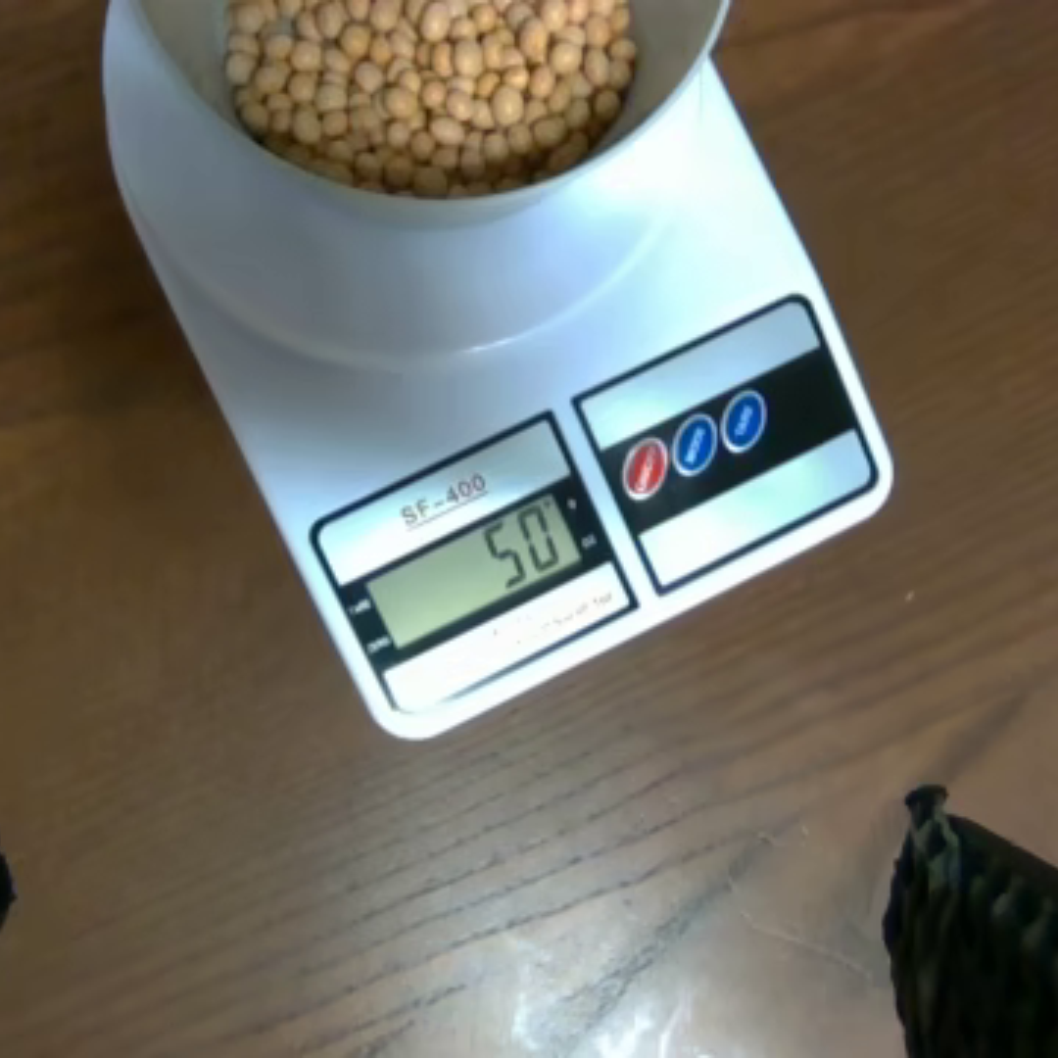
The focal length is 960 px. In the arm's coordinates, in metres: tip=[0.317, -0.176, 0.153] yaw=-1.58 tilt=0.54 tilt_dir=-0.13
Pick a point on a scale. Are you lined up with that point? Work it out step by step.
Scale: at (542, 395)
Going straight down, the gripper lands at: (405, 711)
Gap right in the image ≈ 0.032 m
Gap up in the image ≈ 0.079 m
Image right, in the arm's axes = (cos(yaw), sin(yaw)) = (cos(-1.58), sin(-1.58)) = (-0.009, -1.000)
Image up, in the arm's axes = (-sin(yaw), cos(yaw)) = (1.000, -0.009)
Move = gap right · image right + gap up · image up = 0.032 · (-0.009, -1.000) + 0.079 · (1.000, -0.009) = (0.079, -0.033) m
Target = tip + move = (0.317, -0.176) + (0.079, -0.033) = (0.396, -0.209) m
Distance to move = √(0.079² + (-0.033)²) = 0.086 m
Lined up (within 0.02 m)? 0.086 ≥ 0.02, so no
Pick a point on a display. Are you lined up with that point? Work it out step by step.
Display: at (509, 553)
Going straight down, the gripper lands at: (405, 711)
Gap right in the image ≈ 0.025 m
Gap up in the image ≈ 0.039 m
Image right, in the arm's axes = (cos(yaw), sin(yaw)) = (cos(-1.58), sin(-1.58)) = (-0.009, -1.000)
Image up, in the arm's axes = (-sin(yaw), cos(yaw)) = (1.000, -0.009)
Move = gap right · image right + gap up · image up = 0.025 · (-0.009, -1.000) + 0.039 · (1.000, -0.009) = (0.039, -0.025) m
Target = tip + move = (0.317, -0.176) + (0.039, -0.025) = (0.356, -0.201) m
Distance to move = √(0.039² + (-0.025)²) = 0.046 m
Lined up (within 0.02 m)? 0.046 ≥ 0.02, so no
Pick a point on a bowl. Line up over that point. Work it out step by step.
Bowl: at (677, 54)
Going straight down, the gripper lands at: (405, 711)
Gap right in the image ≈ 0.050 m
Gap up in the image ≈ 0.137 m
Image right, in the arm's axes = (cos(yaw), sin(yaw)) = (cos(-1.58), sin(-1.58)) = (-0.009, -1.000)
Image up, in the arm's axes = (-sin(yaw), cos(yaw)) = (1.000, -0.009)
Move = gap right · image right + gap up · image up = 0.050 · (-0.009, -1.000) + 0.137 · (1.000, -0.009) = (0.137, -0.051) m
Target = tip + move = (0.317, -0.176) + (0.137, -0.051) = (0.454, -0.227) m
Distance to move = √(0.137² + (-0.051)²) = 0.146 m
Lined up to begin with (within 0.02 m)? 0.146 ≥ 0.02, so no
